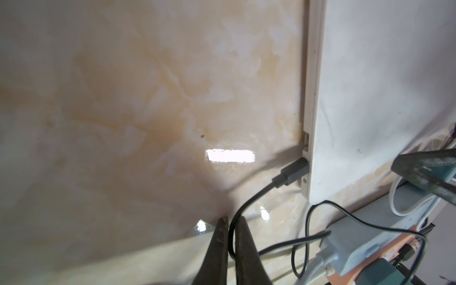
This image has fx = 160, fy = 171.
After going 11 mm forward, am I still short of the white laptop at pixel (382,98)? Yes.
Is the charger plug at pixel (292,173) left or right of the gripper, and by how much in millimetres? Right: 34 mm.
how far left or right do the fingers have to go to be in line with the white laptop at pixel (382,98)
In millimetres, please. Right: 84 mm.
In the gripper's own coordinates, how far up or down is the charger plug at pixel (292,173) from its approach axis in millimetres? Up: 34 mm.
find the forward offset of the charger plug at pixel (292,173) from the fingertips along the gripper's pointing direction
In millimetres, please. 6 mm.
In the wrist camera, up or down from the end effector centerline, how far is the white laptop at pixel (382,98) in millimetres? Up: 67 mm.
